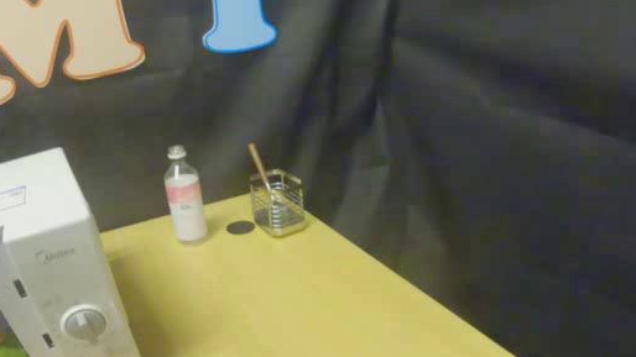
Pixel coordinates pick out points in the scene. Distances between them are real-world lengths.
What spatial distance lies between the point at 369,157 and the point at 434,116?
0.208 metres

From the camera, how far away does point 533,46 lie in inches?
25.37

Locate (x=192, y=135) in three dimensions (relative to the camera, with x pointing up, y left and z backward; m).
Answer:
(0.098, 0.238, -0.736)

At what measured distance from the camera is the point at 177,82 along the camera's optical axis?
2.241ft

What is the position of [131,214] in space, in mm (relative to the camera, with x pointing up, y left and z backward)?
(-77, 362, -713)

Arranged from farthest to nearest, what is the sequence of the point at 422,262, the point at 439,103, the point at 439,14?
the point at 422,262 > the point at 439,103 > the point at 439,14

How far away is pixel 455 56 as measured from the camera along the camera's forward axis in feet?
2.578

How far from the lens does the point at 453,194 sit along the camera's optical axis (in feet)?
2.951

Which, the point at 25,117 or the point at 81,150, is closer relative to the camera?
the point at 25,117

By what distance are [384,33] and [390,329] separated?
0.710 m

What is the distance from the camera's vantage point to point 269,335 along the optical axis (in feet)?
1.511

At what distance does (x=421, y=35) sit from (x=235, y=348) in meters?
0.793

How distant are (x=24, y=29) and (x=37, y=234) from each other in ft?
1.617

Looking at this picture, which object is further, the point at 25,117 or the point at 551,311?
the point at 551,311

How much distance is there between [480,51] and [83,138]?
798mm

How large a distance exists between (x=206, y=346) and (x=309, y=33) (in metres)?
0.684

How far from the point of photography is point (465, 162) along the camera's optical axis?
2.795 feet

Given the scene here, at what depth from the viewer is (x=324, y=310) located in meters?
0.506

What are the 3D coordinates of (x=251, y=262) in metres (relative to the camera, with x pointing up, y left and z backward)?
(-0.151, 0.103, -0.611)

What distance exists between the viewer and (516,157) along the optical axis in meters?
0.752

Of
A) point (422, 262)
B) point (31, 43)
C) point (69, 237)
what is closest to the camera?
point (69, 237)

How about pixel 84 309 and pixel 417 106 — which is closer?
pixel 84 309

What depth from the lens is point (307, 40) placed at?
30.77 inches
